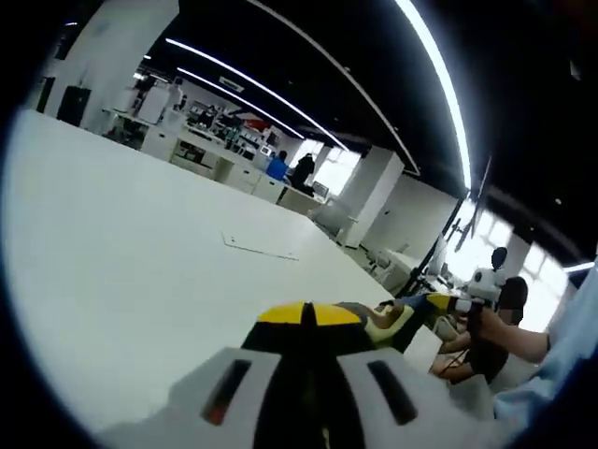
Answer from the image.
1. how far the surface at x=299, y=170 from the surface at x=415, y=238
About 3.37 metres
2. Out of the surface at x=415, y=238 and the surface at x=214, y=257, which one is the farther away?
The surface at x=415, y=238
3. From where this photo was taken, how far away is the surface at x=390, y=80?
About 2.12 metres
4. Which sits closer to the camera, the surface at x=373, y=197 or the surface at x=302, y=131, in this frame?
The surface at x=373, y=197
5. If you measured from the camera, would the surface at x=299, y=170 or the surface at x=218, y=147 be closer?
The surface at x=218, y=147
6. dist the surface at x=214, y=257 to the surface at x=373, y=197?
About 4.35 metres
